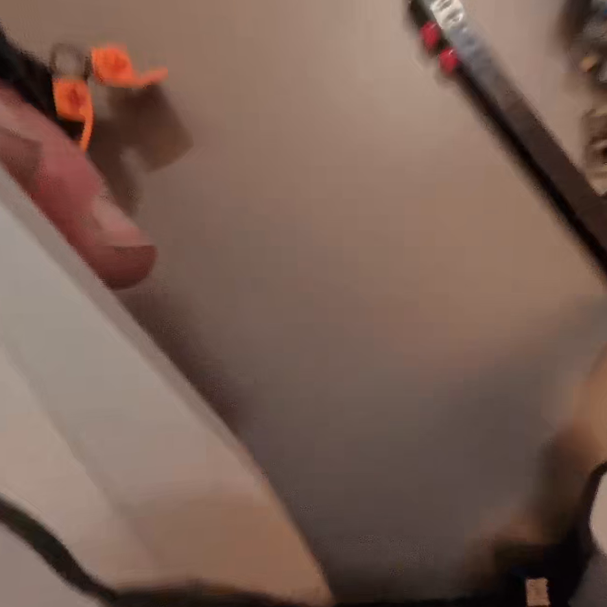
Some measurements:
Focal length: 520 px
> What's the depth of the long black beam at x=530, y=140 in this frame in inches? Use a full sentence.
From where the picture was taken, the long black beam at x=530, y=140 is about 5.3in away.
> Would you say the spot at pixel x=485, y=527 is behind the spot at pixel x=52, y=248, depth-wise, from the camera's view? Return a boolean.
True
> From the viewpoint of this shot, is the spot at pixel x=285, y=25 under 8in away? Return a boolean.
True
